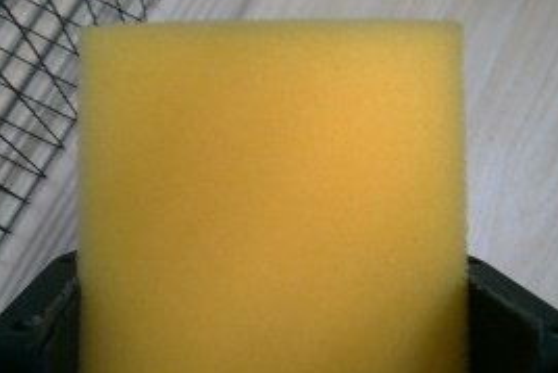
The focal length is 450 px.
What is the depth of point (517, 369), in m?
0.067
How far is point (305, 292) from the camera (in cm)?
7.2
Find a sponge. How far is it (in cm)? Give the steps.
Position in the image: (271, 253)
Opposite edges: (80, 257), (465, 257)
Size in the image = 465 - 80 = 385 px
Actual size ≈ 6.4 cm
Depth = focal length * actual size / size in the image = 450 * 6.4 / 385 = 7.5 cm
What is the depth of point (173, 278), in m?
0.072
